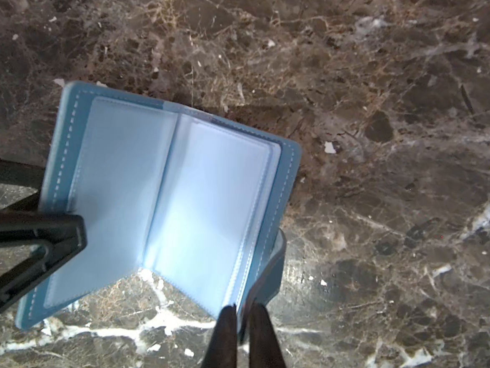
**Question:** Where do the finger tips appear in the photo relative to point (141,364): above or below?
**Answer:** Above.

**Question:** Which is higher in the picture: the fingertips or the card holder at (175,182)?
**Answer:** The card holder at (175,182).

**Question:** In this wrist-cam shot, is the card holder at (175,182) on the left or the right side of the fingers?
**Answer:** Left!

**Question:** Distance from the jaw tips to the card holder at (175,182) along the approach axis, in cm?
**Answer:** Approximately 6.8 cm.

